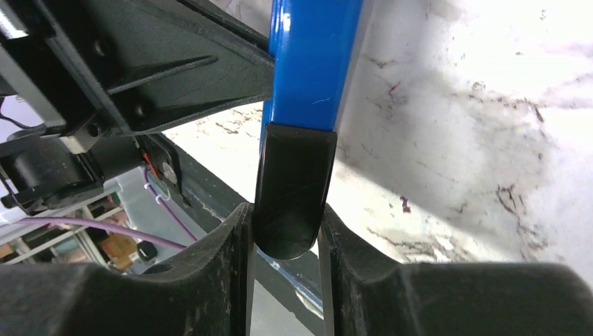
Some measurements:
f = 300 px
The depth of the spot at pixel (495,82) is 10.4 cm.
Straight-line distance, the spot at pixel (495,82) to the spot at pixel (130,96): 14.9 cm.
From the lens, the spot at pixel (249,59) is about 13.0 cm away.
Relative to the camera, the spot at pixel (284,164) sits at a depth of 11.3 cm.
